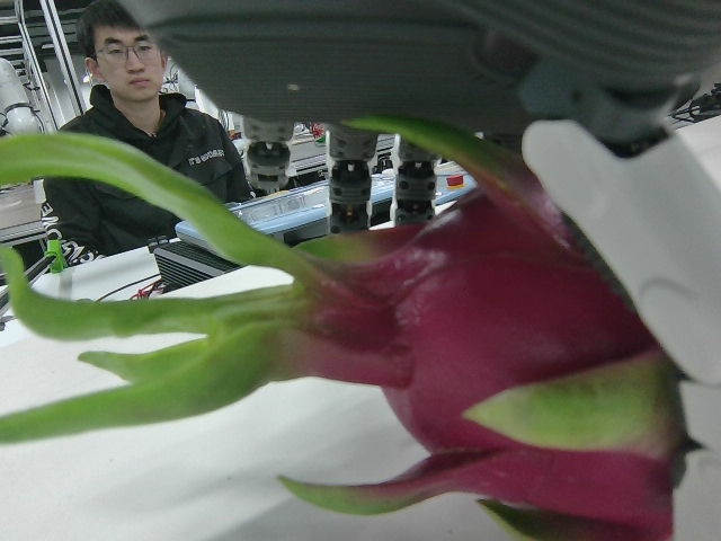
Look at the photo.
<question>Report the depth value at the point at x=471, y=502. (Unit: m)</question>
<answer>0.170 m</answer>
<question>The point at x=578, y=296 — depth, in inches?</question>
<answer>3.8 in</answer>
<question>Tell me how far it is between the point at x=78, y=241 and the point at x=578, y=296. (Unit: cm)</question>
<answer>131.5 cm</answer>
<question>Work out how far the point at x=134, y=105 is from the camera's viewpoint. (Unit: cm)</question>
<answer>129.9 cm</answer>
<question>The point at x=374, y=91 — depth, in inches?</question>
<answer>3.5 in</answer>
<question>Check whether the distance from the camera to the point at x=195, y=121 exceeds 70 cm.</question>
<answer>yes</answer>
